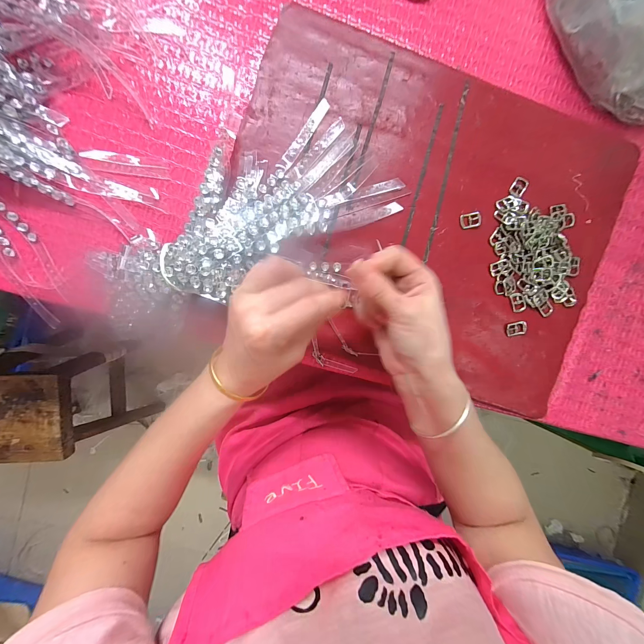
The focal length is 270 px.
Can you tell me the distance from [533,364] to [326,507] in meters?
0.263

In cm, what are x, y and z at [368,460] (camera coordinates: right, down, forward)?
(5.9, 17.9, 35.1)

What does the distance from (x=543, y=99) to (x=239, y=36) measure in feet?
1.087

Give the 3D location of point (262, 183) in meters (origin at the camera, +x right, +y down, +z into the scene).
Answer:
(-0.056, -0.132, 0.258)

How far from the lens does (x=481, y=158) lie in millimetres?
277

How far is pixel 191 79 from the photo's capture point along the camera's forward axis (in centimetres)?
27.7

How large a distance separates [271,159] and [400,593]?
0.365m

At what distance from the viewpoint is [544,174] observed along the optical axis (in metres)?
0.282

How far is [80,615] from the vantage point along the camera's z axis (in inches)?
6.80

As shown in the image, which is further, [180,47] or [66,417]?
[66,417]

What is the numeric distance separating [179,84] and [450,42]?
28.7cm

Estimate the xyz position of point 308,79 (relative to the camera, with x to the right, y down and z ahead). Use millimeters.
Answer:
(-13, -234, 263)

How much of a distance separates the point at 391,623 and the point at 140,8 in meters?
0.554

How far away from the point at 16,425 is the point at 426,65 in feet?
3.181

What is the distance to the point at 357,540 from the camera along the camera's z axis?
19.4 cm

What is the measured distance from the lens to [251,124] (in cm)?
26.3

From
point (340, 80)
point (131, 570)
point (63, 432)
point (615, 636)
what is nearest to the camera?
point (615, 636)

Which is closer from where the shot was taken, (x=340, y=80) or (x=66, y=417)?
(x=340, y=80)

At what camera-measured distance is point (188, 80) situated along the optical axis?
277 millimetres

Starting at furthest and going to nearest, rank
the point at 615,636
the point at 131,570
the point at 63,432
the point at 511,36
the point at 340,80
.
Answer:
the point at 63,432 → the point at 511,36 → the point at 340,80 → the point at 131,570 → the point at 615,636

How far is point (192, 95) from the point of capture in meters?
0.278

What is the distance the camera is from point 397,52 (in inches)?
10.52

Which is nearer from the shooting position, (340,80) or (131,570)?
(131,570)
